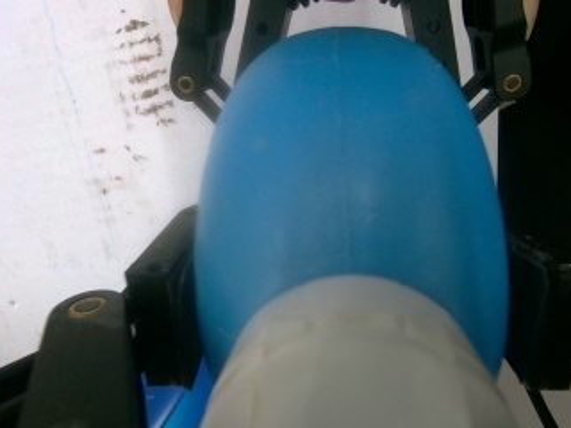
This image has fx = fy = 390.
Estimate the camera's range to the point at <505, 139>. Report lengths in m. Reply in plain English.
0.388 m, roughly.
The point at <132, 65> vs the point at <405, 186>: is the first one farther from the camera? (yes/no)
yes
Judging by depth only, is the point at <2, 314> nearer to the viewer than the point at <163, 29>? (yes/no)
no
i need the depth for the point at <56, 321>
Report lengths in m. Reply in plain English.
Depth: 0.067 m.
